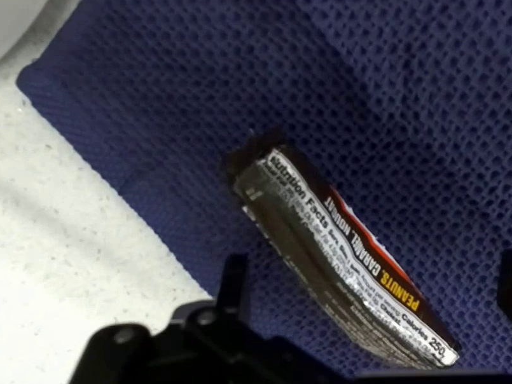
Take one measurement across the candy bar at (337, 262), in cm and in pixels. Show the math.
True size ~ 3.4 cm
Edge pixels: (306, 289), (371, 234)
Size in pixels = sqrt((371 - 306)**2 + (289 - 234)**2) = 85 px
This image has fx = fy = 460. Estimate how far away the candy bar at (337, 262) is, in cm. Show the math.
Distance = focal length * true size / size in pixels = 460 * 3.4 / 85 = 18.4 cm
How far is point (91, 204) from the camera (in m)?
0.218
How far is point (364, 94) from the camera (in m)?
0.166
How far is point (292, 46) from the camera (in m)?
0.164
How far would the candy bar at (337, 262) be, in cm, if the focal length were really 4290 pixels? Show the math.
Distance = focal length * true size / size in pixels = 4290 * 3.4 / 85 = 171.6 cm
